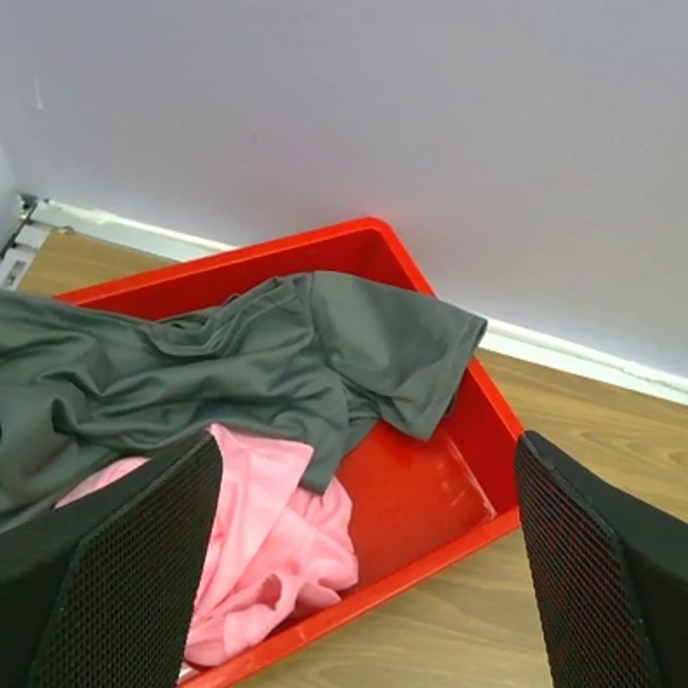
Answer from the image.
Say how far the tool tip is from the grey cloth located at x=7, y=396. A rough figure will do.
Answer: 38 cm
